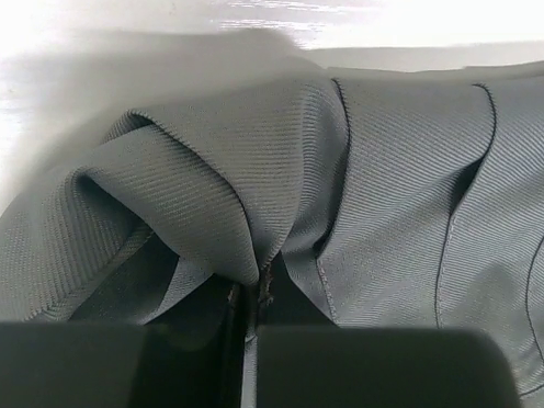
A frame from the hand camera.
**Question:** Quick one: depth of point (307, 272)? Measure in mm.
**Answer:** 152 mm

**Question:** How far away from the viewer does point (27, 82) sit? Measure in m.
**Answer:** 0.094 m

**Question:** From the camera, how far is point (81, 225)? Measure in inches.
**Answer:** 4.0 in

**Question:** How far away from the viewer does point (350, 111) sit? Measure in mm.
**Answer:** 120 mm

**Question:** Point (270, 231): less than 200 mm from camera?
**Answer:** Yep

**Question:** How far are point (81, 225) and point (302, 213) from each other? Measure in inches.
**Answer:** 2.4 in

